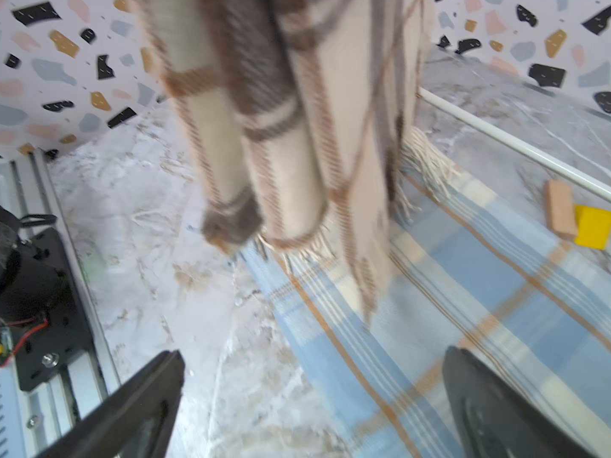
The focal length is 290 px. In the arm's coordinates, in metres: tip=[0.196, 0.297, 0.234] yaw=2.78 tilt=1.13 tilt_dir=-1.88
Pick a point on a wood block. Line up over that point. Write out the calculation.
Wood block: at (561, 225)
Going straight down, the gripper lands at: (343, 414)
Error right in the image ~ 0.262 m
Error up in the image ~ 0.170 m
Image right, in the arm's axes = (cos(yaw), sin(yaw)) = (cos(2.78), sin(2.78)) = (-0.935, 0.354)
Image up, in the arm's axes = (-sin(yaw), cos(yaw)) = (-0.354, -0.935)
Move = error right * image right + error up * image up = 0.262 * (-0.935, 0.354) + 0.170 * (-0.354, -0.935) = (-0.305, -0.066) m
New position = tip + move = (0.196, 0.297) + (-0.305, -0.066) = (-0.109, 0.231) m
Length of the move = sqrt((-0.305)**2 + (-0.066)**2) = 0.312 m
Already lined up (within 0.02 m)? 0.312 >= 0.02, so no
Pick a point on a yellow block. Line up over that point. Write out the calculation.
Yellow block: at (595, 219)
Going straight down, the gripper lands at: (343, 414)
Error right in the image ~ 0.295 m
Error up in the image ~ 0.170 m
Image right, in the arm's axes = (cos(yaw), sin(yaw)) = (cos(2.78), sin(2.78)) = (-0.935, 0.354)
Image up, in the arm's axes = (-sin(yaw), cos(yaw)) = (-0.354, -0.935)
Move = error right * image right + error up * image up = 0.295 * (-0.935, 0.354) + 0.170 * (-0.354, -0.935) = (-0.336, -0.055) m
New position = tip + move = (0.196, 0.297) + (-0.336, -0.055) = (-0.140, 0.242) m
Length of the move = sqrt((-0.336)**2 + (-0.055)**2) = 0.340 m
Already lined up (within 0.02 m)? 0.340 >= 0.02, so no
